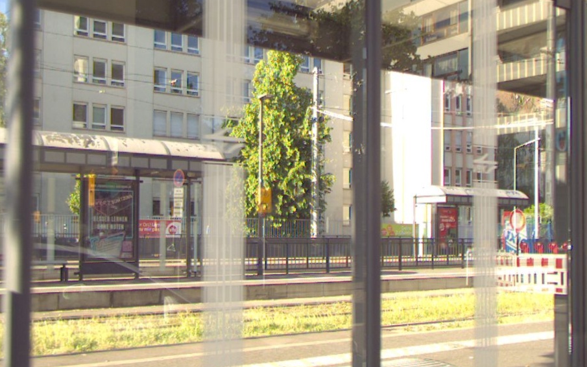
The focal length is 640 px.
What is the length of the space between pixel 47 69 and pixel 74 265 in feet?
111

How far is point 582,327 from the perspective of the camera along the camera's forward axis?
349 centimetres

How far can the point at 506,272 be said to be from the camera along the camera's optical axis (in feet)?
60.2

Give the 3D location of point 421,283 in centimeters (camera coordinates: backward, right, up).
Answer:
(-1651, 317, -243)

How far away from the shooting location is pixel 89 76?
151ft

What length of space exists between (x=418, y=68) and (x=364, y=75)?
3.05m

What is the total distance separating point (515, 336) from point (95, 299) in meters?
7.43

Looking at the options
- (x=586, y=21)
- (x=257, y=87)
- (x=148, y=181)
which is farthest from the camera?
(x=148, y=181)

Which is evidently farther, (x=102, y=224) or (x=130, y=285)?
(x=102, y=224)

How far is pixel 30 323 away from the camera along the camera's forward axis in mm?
9571

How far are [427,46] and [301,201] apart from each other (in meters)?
38.2

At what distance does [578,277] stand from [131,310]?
8.52 m

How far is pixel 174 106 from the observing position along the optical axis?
49864 millimetres

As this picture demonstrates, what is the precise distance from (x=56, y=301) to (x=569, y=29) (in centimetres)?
970

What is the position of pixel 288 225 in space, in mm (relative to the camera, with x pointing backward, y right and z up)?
(-43297, -407, -2726)

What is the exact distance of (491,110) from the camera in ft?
9.87

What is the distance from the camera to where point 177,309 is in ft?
36.5

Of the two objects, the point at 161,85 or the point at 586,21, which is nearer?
the point at 586,21

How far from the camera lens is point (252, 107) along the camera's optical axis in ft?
147

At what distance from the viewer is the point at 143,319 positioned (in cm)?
1024

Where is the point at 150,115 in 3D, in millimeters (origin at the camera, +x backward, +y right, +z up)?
(-48606, -11147, 5008)

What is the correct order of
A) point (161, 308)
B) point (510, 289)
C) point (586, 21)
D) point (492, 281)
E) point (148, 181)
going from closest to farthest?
point (492, 281) < point (586, 21) < point (161, 308) < point (510, 289) < point (148, 181)

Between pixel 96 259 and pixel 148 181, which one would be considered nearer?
pixel 96 259
